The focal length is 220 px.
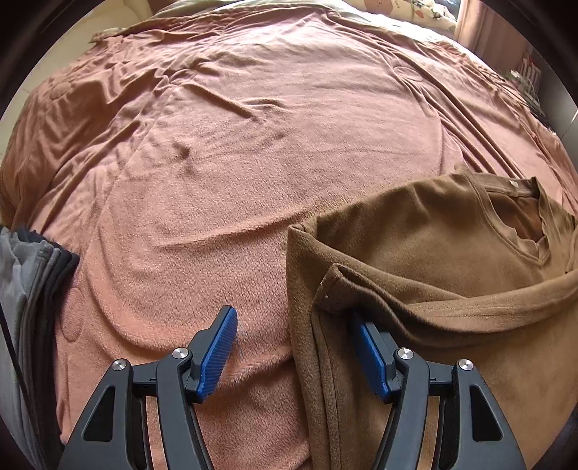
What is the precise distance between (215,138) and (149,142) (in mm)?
93

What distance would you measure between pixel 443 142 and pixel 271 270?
0.236m

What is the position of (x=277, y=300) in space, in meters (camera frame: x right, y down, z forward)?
(-0.007, 0.029, 0.128)

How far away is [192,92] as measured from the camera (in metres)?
0.238

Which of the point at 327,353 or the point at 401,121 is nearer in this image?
the point at 327,353

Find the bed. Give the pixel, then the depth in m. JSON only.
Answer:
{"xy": [234, 162], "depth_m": 0.176}

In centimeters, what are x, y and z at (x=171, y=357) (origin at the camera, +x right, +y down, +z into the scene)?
(-4.5, 4.0, 6.9)

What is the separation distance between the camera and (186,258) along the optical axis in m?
0.140

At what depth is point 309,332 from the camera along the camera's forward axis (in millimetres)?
101

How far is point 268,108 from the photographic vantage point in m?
0.210

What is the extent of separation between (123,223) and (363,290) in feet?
0.641

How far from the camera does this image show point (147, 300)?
12.9 cm

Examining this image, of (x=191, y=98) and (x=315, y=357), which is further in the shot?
(x=191, y=98)

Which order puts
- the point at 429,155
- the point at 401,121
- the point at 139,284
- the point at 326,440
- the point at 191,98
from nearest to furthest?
the point at 326,440 → the point at 139,284 → the point at 429,155 → the point at 401,121 → the point at 191,98

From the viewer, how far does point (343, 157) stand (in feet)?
0.573

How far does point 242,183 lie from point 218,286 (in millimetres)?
83

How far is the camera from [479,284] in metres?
0.122

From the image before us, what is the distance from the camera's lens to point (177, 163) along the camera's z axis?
7.20 inches
